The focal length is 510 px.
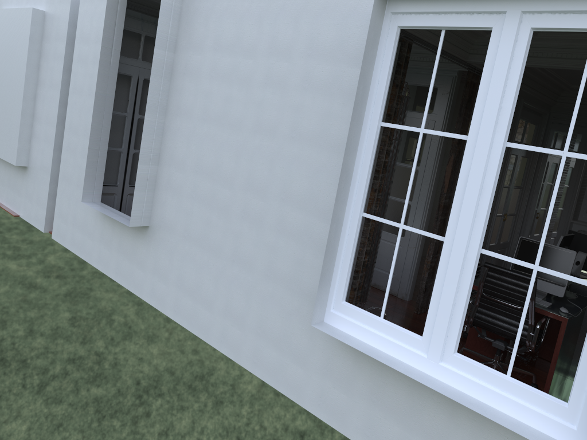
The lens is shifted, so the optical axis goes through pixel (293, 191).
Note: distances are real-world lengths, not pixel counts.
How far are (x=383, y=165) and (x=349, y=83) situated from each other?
155 centimetres

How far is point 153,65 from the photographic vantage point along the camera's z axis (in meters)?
4.40

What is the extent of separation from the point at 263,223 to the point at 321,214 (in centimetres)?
55

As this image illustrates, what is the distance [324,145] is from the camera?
3.38m

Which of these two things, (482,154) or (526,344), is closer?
(482,154)

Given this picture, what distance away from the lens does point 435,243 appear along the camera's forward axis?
5631mm

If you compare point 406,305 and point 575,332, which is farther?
point 406,305

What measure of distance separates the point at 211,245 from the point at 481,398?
235 cm

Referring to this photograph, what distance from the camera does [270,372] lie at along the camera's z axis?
12.0 ft

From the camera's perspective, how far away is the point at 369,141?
9.85 ft

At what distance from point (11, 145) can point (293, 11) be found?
15.8 ft

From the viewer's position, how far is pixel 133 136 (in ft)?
20.4

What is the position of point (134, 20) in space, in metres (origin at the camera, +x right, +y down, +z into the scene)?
(-1.84, -1.98, 5.88)

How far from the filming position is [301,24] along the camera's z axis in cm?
353

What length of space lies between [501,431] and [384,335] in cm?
74

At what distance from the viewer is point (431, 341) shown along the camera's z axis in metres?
2.70

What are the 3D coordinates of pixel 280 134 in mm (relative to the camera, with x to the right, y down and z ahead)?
(-97, -408, 3648)

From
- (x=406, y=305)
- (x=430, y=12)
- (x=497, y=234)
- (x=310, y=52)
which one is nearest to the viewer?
(x=430, y=12)

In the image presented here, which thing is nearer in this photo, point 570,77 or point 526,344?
point 526,344

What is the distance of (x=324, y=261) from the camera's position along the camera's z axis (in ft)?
9.98

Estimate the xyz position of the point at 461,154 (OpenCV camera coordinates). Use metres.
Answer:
(1.85, -0.41, 5.61)

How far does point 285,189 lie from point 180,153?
1286 millimetres

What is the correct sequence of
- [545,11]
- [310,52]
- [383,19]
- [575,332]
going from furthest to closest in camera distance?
1. [575,332]
2. [310,52]
3. [383,19]
4. [545,11]
